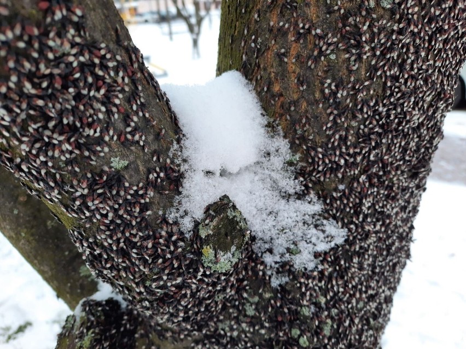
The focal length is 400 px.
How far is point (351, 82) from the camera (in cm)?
24.3
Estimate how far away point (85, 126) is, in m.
0.198
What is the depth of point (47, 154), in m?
0.198
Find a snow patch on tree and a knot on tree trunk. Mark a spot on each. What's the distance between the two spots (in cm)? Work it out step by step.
Snow patch on tree: at (245, 173), depth ≈ 27.1 cm
Knot on tree trunk: at (222, 235), depth ≈ 25.1 cm
Difference in the image plane ≈ 4.2 cm
Depth difference = 27.1 − 25.1 = 2.0 cm
Total distance = √(difference in the image plane² + depth difference²) = √(4.2² + 2.0²) = 4.7 cm
